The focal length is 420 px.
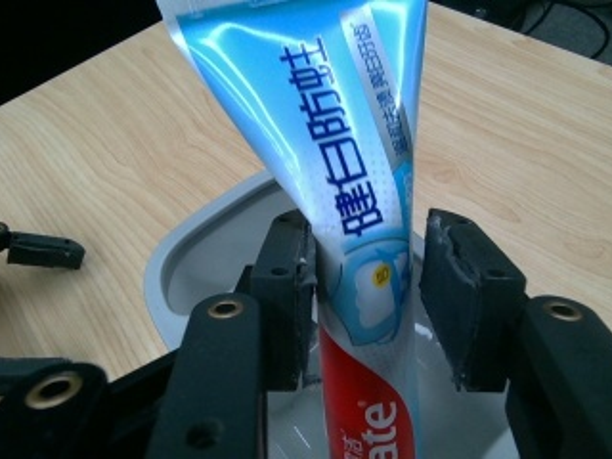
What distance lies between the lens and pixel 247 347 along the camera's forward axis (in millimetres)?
62

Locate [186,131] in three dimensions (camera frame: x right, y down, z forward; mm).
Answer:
(-98, -81, 350)

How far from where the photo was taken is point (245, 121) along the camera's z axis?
76 millimetres

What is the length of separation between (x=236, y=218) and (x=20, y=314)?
207mm

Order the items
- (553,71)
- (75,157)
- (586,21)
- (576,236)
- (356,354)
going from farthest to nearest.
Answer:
(586,21), (75,157), (553,71), (576,236), (356,354)

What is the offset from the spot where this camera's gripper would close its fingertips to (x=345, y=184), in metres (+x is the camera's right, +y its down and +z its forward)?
(-0.010, -0.017, -0.035)

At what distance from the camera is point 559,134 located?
28.3cm

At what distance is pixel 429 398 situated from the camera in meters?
0.197

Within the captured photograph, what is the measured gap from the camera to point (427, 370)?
204 mm

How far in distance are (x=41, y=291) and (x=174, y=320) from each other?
0.207 metres

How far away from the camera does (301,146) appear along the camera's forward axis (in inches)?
2.96

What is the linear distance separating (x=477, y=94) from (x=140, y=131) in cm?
27.9

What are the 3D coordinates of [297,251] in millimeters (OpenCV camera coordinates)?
(-1, 4, 81)

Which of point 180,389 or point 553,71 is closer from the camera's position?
point 180,389

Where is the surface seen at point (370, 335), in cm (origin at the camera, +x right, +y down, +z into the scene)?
(1.3, 2.2, 8.5)

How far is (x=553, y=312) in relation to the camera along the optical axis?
0.220 feet

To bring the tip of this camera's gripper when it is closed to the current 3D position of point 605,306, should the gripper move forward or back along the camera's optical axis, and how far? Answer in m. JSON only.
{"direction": "forward", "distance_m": 0.099}

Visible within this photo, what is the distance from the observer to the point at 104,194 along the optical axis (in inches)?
12.77

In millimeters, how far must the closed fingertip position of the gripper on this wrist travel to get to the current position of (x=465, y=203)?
178

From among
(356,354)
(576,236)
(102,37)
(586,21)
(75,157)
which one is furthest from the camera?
(586,21)

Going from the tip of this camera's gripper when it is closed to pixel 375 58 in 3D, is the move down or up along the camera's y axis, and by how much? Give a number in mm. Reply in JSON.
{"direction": "up", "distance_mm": 41}

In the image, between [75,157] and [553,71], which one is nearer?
[553,71]

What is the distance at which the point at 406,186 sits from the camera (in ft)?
0.265

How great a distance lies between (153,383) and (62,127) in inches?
15.17

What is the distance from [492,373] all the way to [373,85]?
59 millimetres

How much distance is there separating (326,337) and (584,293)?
196 millimetres

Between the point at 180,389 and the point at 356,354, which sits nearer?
the point at 180,389
